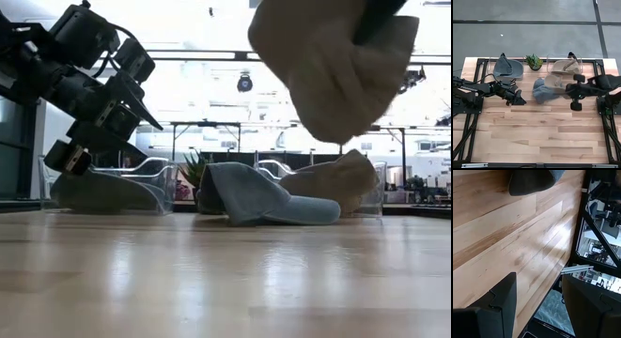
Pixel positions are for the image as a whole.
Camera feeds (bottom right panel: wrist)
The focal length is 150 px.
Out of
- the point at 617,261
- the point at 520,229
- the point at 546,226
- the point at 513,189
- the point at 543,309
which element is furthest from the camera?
the point at 543,309

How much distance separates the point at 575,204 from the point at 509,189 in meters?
0.391

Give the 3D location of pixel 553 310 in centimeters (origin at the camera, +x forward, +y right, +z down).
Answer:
(243.7, 25.6, 90.8)

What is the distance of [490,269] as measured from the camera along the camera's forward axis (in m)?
0.216

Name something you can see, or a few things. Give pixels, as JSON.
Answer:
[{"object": "blue-grey hat", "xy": [530, 179]}]

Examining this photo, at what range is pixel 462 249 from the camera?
0.528 ft

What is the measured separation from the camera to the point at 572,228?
586 millimetres

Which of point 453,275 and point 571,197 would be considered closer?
point 453,275

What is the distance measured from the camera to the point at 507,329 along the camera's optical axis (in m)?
0.072

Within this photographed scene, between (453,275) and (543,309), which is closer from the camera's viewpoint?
(453,275)

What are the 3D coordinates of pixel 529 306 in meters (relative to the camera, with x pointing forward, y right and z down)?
(0.424, -0.021, 0.149)

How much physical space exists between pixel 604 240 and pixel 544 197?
16.26 inches

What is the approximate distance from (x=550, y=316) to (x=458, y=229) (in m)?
2.444

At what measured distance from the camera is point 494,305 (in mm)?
60

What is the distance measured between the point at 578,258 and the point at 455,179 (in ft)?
2.103

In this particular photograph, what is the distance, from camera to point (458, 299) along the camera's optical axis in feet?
0.582

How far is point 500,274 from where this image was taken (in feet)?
0.798

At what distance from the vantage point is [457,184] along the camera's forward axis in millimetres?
134
